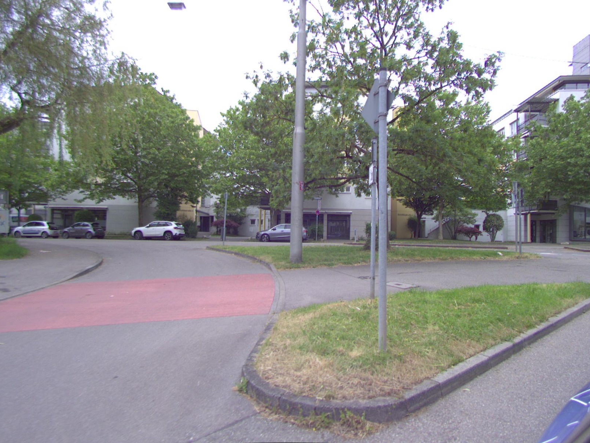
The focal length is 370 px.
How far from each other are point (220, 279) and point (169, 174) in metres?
27.0

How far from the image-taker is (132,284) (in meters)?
8.72

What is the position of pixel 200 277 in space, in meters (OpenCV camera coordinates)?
(-2.56, 1.43, 9.81)

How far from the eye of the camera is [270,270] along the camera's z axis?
11310mm

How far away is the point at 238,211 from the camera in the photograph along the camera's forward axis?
44781mm

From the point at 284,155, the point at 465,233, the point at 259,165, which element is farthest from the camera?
the point at 465,233

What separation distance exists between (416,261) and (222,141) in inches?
930

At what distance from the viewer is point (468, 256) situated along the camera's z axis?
45.7 ft

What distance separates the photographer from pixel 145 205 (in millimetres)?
41822

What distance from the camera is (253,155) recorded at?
2732 cm

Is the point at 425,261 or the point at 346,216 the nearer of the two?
the point at 425,261

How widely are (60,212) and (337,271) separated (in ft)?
140

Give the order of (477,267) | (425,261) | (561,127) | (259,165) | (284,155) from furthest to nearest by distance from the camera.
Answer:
(561,127) → (259,165) → (284,155) → (425,261) → (477,267)

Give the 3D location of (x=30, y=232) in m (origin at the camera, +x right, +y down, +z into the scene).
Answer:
(-23.88, 0.90, 32.64)

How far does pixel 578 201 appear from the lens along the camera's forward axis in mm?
30945

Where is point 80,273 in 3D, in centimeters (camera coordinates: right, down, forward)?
(-604, 141, 1022)

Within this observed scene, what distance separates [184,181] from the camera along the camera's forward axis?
37.0 m

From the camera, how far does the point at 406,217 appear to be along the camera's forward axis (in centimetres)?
4366

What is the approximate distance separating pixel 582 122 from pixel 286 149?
26.5 m

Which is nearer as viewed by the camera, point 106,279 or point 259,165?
point 106,279

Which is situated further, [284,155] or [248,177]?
[248,177]

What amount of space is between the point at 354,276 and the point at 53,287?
23.4ft

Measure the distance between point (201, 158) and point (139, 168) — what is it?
16.8ft
